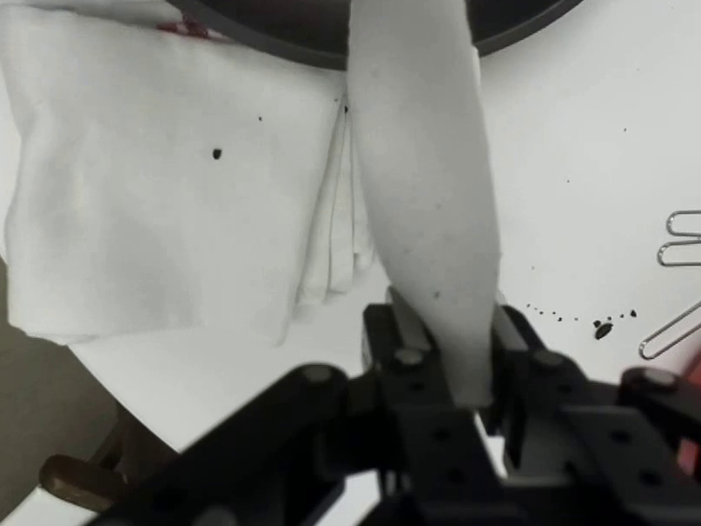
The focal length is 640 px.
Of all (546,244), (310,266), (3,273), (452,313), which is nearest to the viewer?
(452,313)

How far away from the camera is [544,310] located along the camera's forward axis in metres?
0.41

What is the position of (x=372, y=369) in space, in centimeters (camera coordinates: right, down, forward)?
(0.4, 2.2, 13.5)

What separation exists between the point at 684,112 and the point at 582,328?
0.477 feet

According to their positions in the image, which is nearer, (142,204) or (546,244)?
(142,204)

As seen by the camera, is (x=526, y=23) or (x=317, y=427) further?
(x=526, y=23)

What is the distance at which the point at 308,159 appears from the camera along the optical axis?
313 millimetres

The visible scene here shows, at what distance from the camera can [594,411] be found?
0.11 m

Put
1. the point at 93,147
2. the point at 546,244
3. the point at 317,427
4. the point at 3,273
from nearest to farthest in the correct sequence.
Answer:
the point at 317,427
the point at 93,147
the point at 546,244
the point at 3,273

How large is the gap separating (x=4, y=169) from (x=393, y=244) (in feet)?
0.78

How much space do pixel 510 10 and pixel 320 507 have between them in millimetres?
259

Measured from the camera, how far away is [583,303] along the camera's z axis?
418 millimetres

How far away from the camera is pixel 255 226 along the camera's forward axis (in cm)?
31.1

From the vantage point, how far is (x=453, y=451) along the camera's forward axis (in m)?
0.10

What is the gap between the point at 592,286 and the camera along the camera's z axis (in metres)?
0.42

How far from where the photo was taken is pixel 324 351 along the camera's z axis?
378 mm

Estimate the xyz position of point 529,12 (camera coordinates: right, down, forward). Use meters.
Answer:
(0.082, -0.115, 0.297)

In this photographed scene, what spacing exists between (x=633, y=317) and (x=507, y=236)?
114 millimetres

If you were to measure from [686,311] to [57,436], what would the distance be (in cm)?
106.2

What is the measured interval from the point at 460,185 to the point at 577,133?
269 mm

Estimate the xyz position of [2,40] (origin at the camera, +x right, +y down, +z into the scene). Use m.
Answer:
(-0.142, -0.091, 0.253)

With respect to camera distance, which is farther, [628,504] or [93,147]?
[93,147]

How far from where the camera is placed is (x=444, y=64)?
14.2 cm
